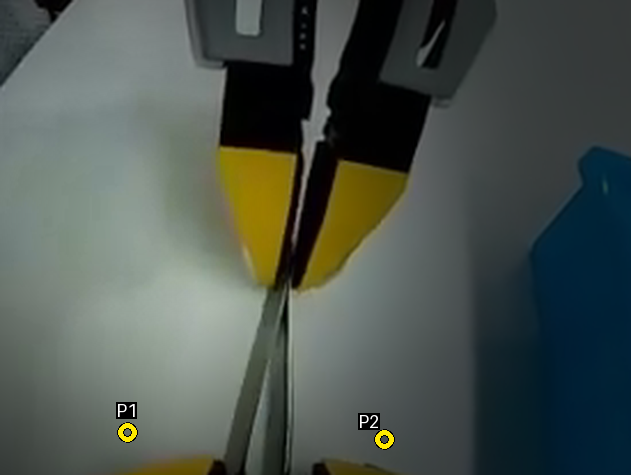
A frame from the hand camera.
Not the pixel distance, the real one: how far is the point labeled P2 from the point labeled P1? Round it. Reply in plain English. I'd say 7 centimeters.
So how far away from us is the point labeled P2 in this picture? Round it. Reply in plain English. 13 centimeters from the camera.
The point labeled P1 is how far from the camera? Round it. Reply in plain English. That's 12 centimeters.
